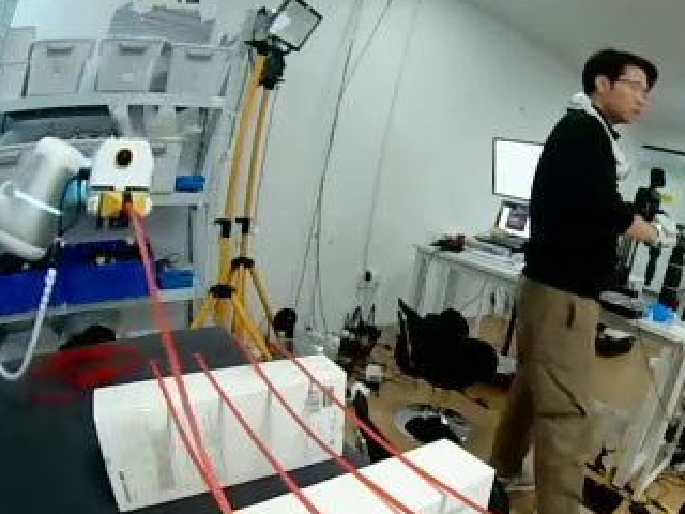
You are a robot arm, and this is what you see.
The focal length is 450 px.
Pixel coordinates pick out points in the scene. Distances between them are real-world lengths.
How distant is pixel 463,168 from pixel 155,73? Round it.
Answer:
about 2.4 m
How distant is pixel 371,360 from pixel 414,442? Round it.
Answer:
about 0.9 m
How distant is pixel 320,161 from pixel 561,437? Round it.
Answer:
about 2.2 m
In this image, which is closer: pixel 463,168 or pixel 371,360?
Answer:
pixel 371,360
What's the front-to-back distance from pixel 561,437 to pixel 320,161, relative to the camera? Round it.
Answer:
about 1.6 m
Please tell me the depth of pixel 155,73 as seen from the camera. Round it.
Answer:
about 1.9 m
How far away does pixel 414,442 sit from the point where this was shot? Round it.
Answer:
about 1.9 m
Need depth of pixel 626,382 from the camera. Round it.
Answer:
about 2.8 m
